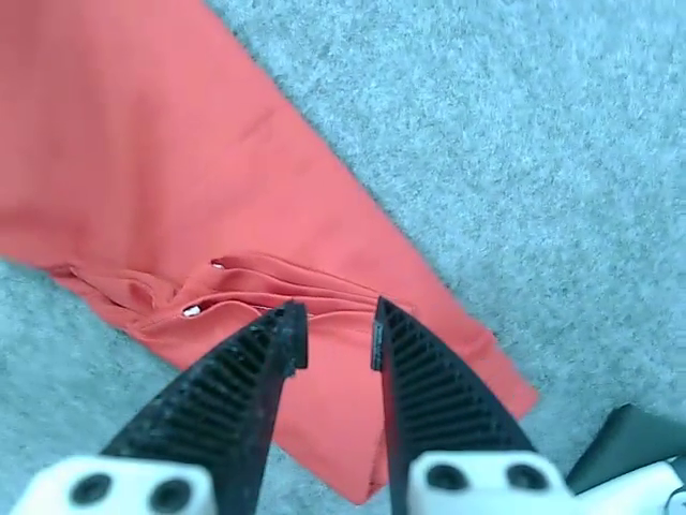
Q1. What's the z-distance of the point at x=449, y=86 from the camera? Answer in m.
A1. It's about 0.239 m away.

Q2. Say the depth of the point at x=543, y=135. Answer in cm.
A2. That's 24.7 cm.

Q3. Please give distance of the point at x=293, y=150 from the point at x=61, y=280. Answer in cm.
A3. ~12.4 cm

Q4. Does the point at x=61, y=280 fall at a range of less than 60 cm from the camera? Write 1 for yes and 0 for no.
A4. 1

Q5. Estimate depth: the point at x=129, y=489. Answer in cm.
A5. Depth: 7.2 cm.

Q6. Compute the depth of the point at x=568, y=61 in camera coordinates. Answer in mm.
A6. Approximately 242 mm.

